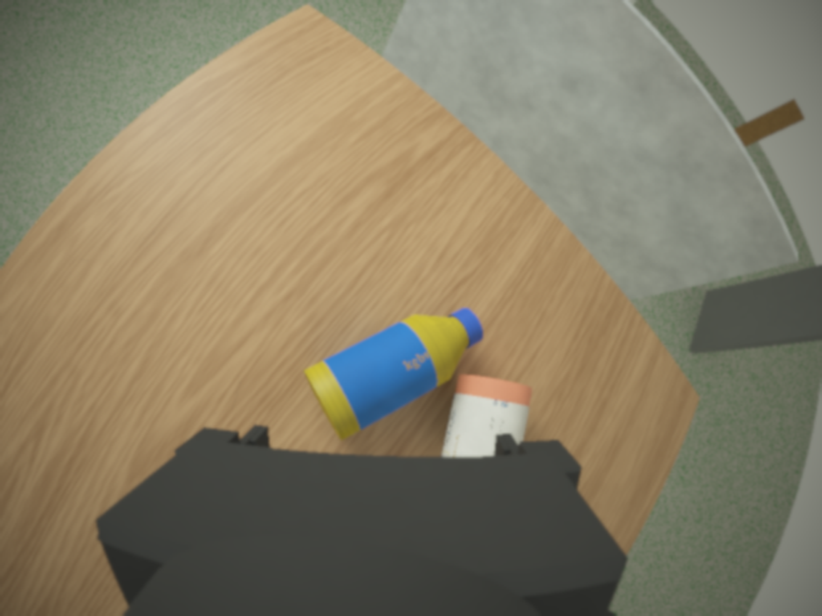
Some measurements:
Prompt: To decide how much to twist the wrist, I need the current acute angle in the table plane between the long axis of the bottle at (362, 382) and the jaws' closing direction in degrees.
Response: 29

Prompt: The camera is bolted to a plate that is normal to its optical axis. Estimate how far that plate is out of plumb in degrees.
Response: 70

